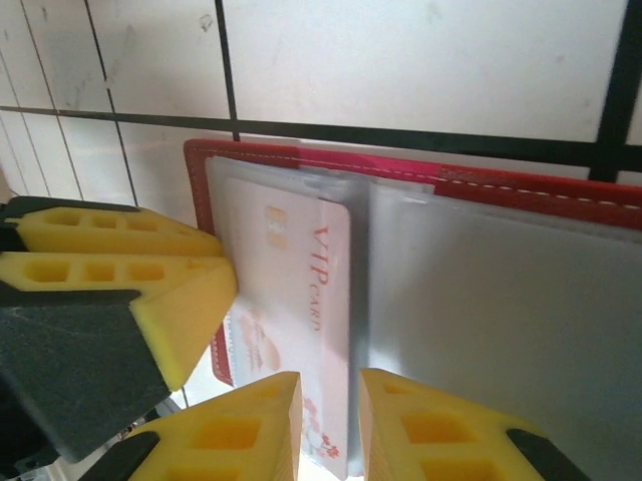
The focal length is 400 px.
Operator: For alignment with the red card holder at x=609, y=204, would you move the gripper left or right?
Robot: right
